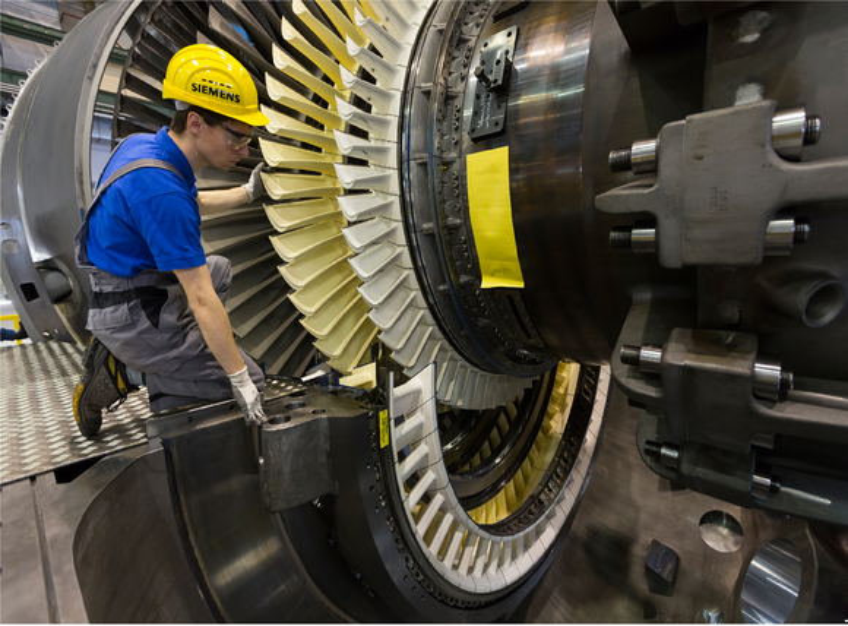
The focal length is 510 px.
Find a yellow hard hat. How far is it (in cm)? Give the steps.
Pixel: (212, 84)
Edge pixels: (171, 60), (268, 120)
Span in the image = √((268 − 171)² + (120 − 60)²) = 114 px
True span ≈ 33.6 cm
Depth = focal length × true span ÷ span in the image = 510 × 33.6 ÷ 114 = 150.3 cm
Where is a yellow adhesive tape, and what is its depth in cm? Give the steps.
Pixel: (493, 218)
Edge pixels: (484, 152), (502, 285)
Span in the image = √((502 − 484)² + (285 − 152)²) = 134 px
True span ≈ 40.2 cm
Depth = focal length × true span ÷ span in the image = 510 × 40.2 ÷ 134 = 153.0 cm
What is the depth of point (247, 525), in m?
1.457
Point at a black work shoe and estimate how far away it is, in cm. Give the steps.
Pixel: (98, 386)
Edge pixels: (88, 436), (107, 348)
Span in the image = √((107 − 88)² + (436 − 348)²) = 90 px
True span ≈ 26.7 cm
Depth = focal length × true span ÷ span in the image = 510 × 26.7 ÷ 90 = 151.3 cm
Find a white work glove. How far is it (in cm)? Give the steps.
Pixel: (247, 397)
Edge pixels: (237, 372), (258, 423)
Span in the image = √((258 − 237)² + (423 − 372)²) = 55 px
True span ≈ 15.3 cm
Depth = focal length × true span ÷ span in the image = 510 × 15.3 ÷ 55 = 141.9 cm
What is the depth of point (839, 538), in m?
1.508
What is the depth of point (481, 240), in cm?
158.4
